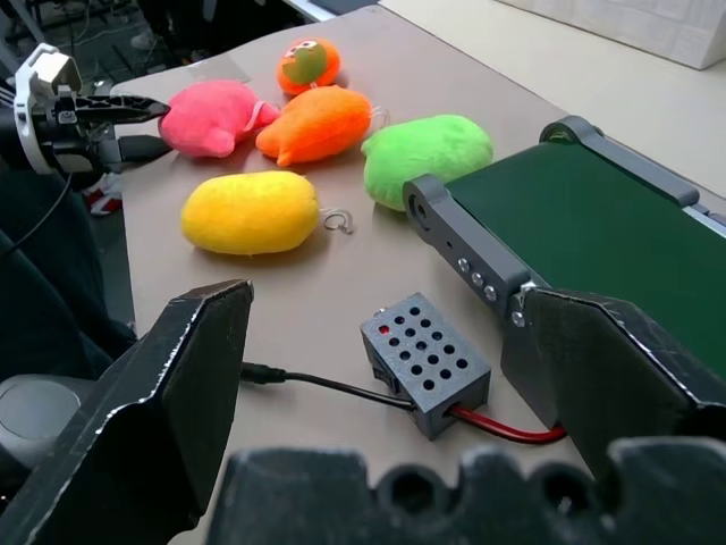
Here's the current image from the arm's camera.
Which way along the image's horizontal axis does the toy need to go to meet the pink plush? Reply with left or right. left
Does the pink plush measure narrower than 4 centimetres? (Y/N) N
